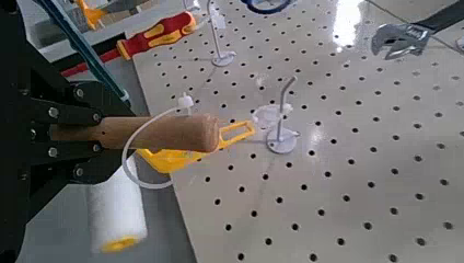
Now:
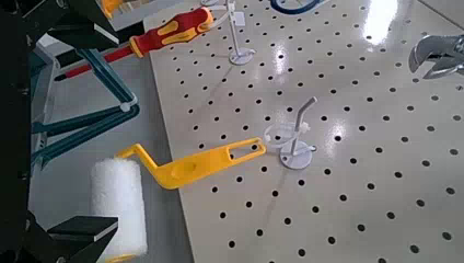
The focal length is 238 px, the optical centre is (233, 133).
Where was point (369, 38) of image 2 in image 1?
[336, 37]
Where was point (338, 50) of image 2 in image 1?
[311, 49]
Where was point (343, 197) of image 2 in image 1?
[327, 174]
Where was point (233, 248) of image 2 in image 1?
[230, 230]
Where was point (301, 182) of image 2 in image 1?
[289, 164]
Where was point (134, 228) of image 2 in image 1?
[133, 212]
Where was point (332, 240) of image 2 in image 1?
[321, 212]
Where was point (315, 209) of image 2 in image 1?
[304, 187]
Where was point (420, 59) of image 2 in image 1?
[379, 44]
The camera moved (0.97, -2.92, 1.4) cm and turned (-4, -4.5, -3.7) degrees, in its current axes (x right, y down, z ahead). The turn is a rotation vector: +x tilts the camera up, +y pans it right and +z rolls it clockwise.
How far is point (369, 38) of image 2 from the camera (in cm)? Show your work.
In image 1: (336, 37)
Lens distortion: small
Without the rotation = (336, 37) rotated by (4, 4.5, 3.7) degrees = (370, 21)
Parallax in y = 21 - 38 = -17 px
Pixels from centre = 21 - 133 = -112 px
Depth = (focal length · move down - pixels from centre · move ahead) / parallax = (238 · (-2.92) - (-112) · 1.4) / (-17) = (-694.96 - (-156.8)) / (-17) = -538.16 / (-17) = 31.7 cm
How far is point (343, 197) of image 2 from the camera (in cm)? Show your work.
In image 1: (327, 174)
Lens distortion: small
Without the rotation = (327, 174) rotated by (4, 4.5, 3.7) degrees = (346, 165)
Parallax in y = 165 - 197 = -32 px
Pixels from centre = 165 - 133 = 32 px
Depth = (focal length · move down - pixels from centre · move ahead) / parallax = (238 · (-2.92) - 32 · 1.4) / (-32) = (-694.96 - 44.8) / (-32) = -739.76 / (-32) = 23.1 cm
